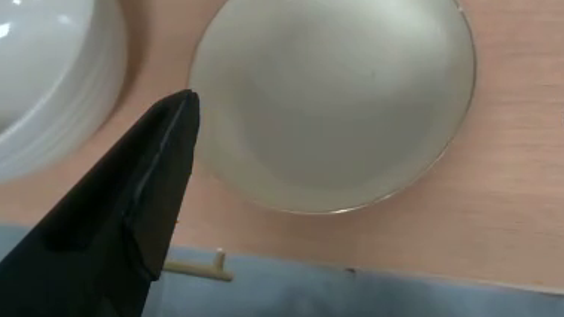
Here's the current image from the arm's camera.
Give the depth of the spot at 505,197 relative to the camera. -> Somewhere near 18.1 centimetres.
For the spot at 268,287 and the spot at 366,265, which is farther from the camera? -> the spot at 268,287
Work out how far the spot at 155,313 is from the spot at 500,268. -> It comes to 99.5 centimetres.
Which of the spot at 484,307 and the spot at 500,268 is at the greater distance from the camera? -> The spot at 484,307, it's more distant.
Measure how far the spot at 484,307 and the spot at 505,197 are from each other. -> 78.5 centimetres or so.
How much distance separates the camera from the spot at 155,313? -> Estimated at 107.1 centimetres.
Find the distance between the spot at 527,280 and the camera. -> Depth: 17.0 centimetres.
